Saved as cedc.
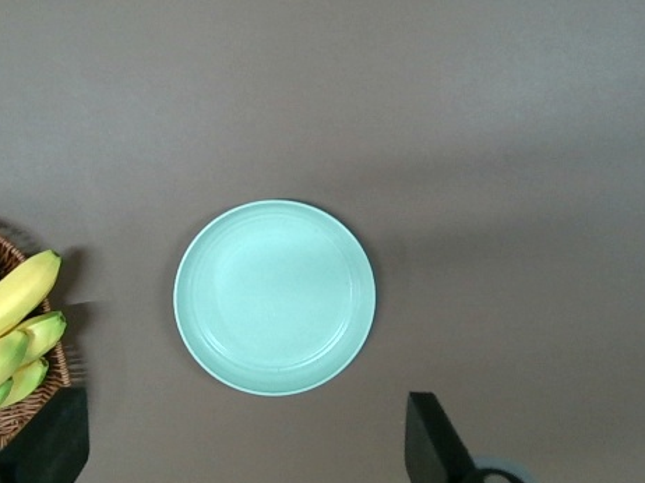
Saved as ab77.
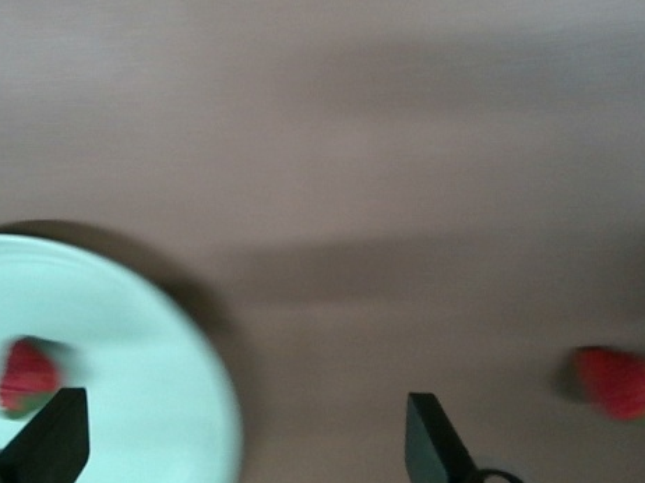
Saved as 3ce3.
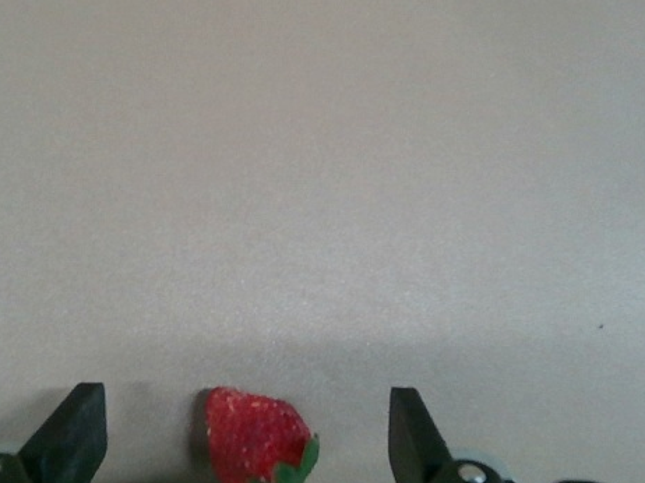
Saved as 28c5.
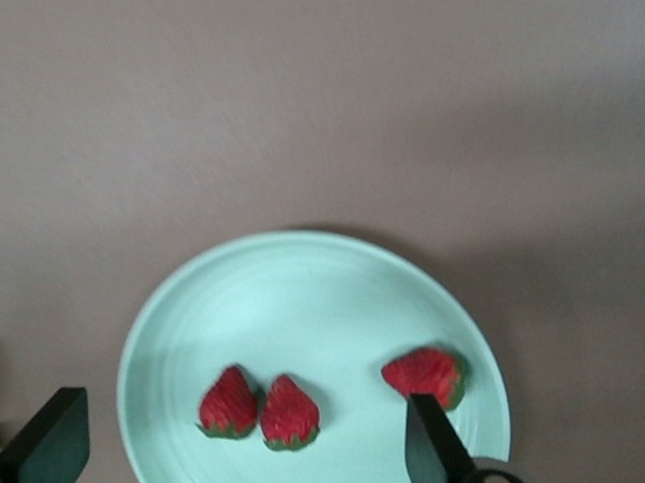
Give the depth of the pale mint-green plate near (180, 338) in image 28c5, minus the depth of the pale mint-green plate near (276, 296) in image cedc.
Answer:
-9.9 in
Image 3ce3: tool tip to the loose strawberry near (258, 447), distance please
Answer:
0.5 in
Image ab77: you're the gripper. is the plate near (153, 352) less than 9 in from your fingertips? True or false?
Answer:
True
